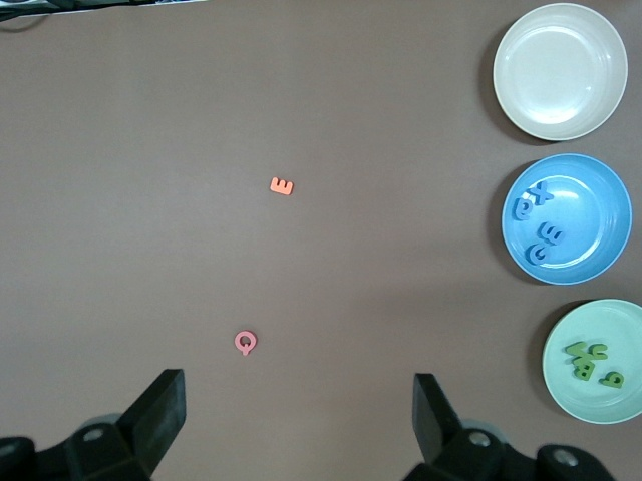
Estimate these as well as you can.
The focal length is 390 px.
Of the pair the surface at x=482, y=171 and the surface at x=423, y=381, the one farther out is the surface at x=482, y=171.
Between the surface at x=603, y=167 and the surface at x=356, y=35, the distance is 42 cm.
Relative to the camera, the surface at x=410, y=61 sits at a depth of 59 cm.
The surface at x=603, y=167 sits 58 cm from the camera.
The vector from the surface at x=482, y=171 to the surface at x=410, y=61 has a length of 20 cm.
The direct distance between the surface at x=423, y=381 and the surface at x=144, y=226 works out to 57 cm.
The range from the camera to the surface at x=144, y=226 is 61 cm.
